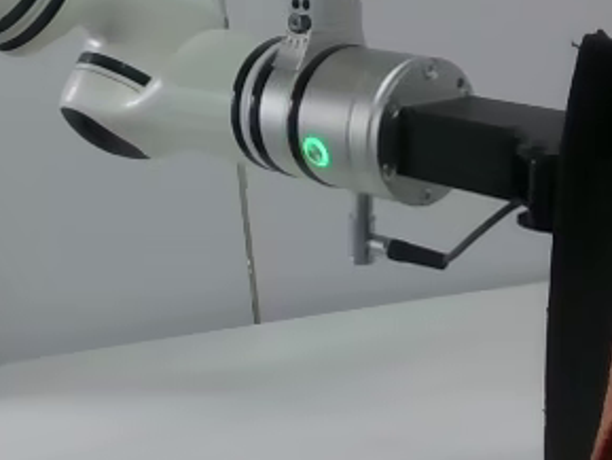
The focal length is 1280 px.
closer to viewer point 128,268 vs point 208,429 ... Point 208,429.
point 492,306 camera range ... 87.0 centimetres.
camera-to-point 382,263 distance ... 90.1 centimetres.
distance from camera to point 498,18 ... 88.3 centimetres.
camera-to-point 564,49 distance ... 89.4 centimetres.
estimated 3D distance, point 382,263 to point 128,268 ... 17.7 centimetres.
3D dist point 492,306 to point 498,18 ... 19.6 centimetres.
